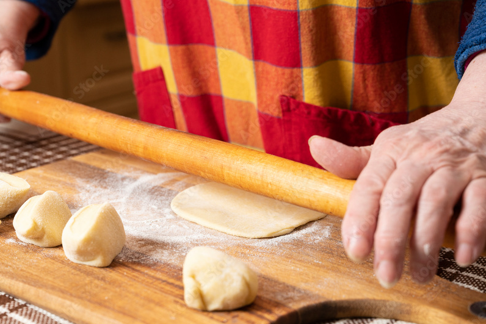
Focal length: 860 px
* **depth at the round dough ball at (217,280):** 50 centimetres
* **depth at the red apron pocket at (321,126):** 69 centimetres
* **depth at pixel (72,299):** 51 centimetres
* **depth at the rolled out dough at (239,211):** 62 centimetres
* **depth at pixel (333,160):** 53 centimetres
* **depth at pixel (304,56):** 68 centimetres
